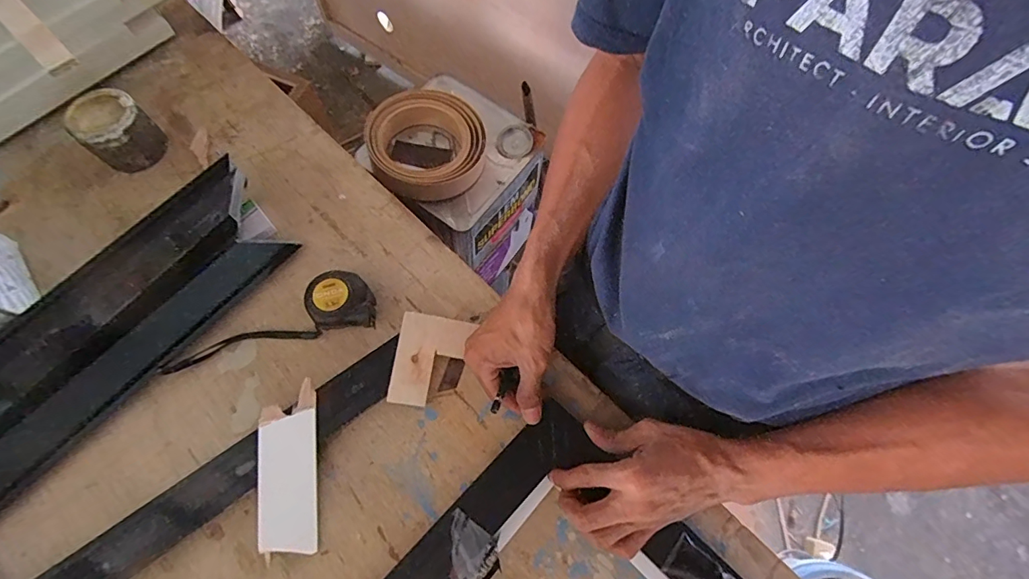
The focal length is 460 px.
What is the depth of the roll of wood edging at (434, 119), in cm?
73.8
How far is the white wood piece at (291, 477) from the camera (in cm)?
43.1
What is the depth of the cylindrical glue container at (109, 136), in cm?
53.9
